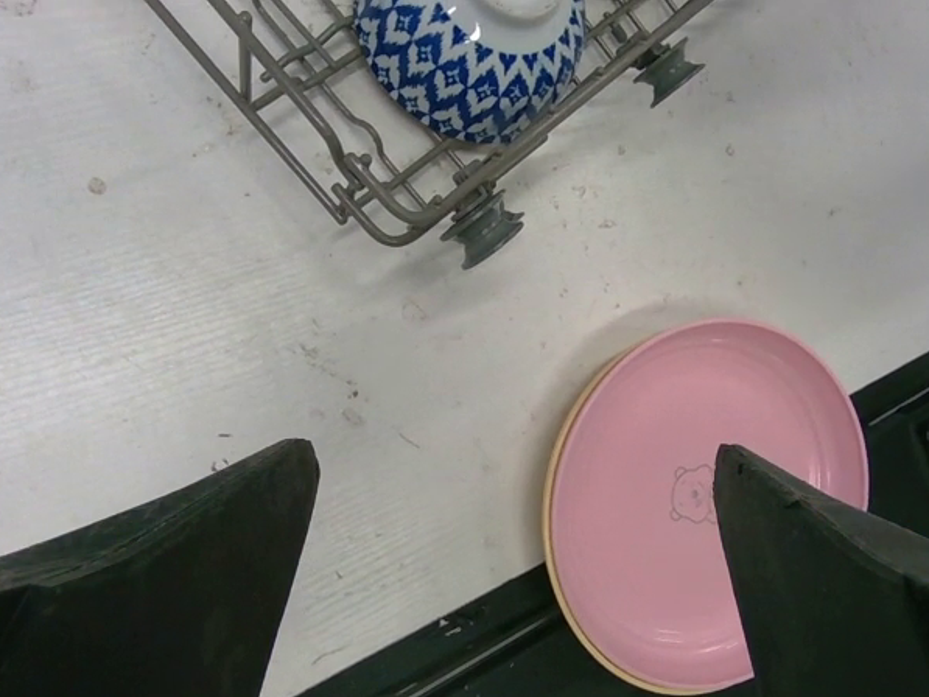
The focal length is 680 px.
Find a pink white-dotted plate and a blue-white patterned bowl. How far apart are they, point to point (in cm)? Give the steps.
Pink white-dotted plate: at (721, 385), depth: about 38.4 cm
Blue-white patterned bowl: at (473, 58), depth: about 29.3 cm
Difference in the image plane: about 19.5 cm
Depth difference = 38.4 - 29.3 = 9.1 cm
Straight-line distance = sqrt(difference in the image plane^2 + depth difference^2) = sqrt(19.5^2 + 9.1^2) = 21.5 cm
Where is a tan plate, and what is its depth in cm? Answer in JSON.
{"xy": [638, 682], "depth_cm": 34.3}
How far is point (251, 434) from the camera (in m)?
0.301
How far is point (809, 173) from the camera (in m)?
0.440
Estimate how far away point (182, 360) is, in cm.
29.1
